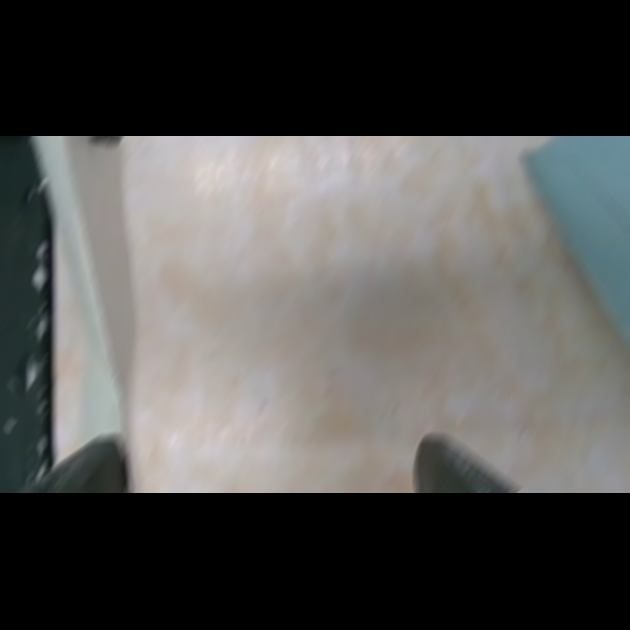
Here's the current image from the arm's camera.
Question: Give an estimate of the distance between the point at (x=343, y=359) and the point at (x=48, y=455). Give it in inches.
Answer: 7.6 inches.

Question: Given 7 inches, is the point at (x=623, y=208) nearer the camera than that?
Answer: No.

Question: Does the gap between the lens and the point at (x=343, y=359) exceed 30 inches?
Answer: No.

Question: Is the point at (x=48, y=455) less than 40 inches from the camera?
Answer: Yes.

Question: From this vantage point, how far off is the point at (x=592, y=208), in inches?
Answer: 17.0 inches.

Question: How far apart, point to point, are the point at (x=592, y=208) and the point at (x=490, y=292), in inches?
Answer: 2.9 inches.

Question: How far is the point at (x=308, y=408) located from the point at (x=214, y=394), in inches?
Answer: 2.3 inches.

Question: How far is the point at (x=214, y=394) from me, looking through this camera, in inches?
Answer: 17.6 inches.

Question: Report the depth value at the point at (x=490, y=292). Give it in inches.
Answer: 17.1 inches.

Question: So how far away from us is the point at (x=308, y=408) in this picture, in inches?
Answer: 17.2 inches.

